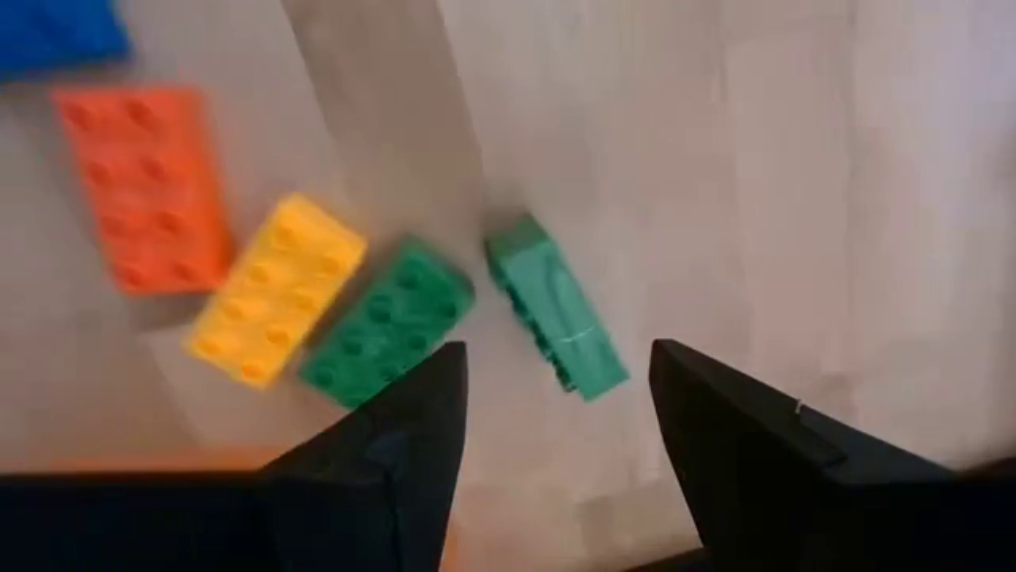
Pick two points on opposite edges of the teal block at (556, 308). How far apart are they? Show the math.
True size ≈ 2.3 cm
Opposite edges: (525, 327), (584, 292)
Apparent size = √((584 - 525)² + (327 - 292)²) = 69 px
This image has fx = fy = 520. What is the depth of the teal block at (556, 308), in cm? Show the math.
Distance = focal length · true size / apparent size = 520 · 2.3 / 69 = 17.3 cm
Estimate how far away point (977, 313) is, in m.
0.234
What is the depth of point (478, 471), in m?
0.232
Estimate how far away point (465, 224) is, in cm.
19.4
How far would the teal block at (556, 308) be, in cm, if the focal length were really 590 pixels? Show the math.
Distance = focal length · true size / apparent size = 590 · 2.3 / 69 = 19.7 cm
